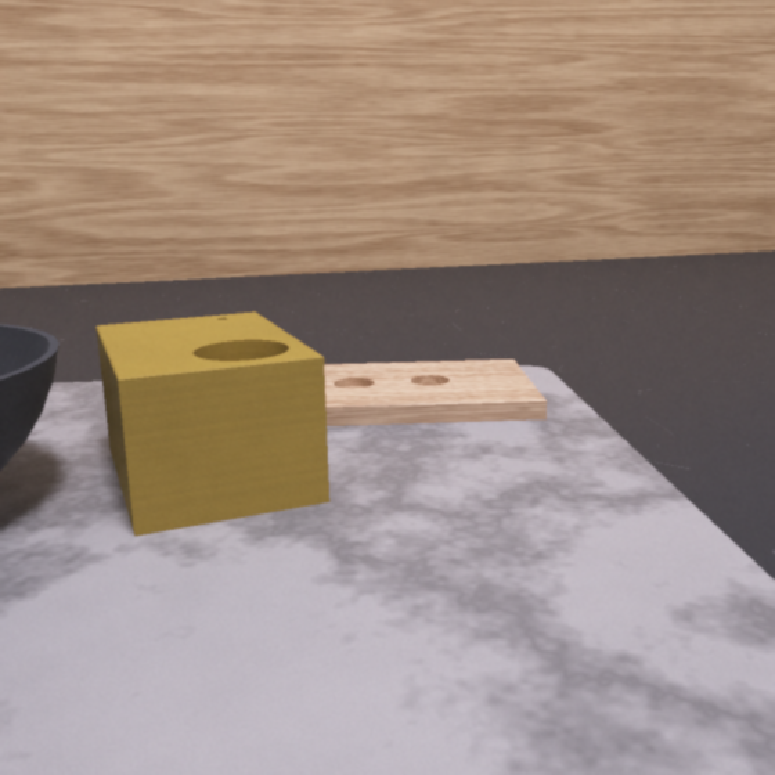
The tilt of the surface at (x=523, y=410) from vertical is 0 deg.
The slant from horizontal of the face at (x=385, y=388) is 0 deg.
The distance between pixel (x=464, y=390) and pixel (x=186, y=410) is 16.4 cm.
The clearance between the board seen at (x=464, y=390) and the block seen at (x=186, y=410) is 0.6 cm.
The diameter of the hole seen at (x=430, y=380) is 1.9 cm.
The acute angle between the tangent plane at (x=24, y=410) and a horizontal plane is 67 deg.
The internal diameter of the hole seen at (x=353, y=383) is 2.0 cm.
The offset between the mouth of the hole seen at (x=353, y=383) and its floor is 0.4 cm.
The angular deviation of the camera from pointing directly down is 75 deg.
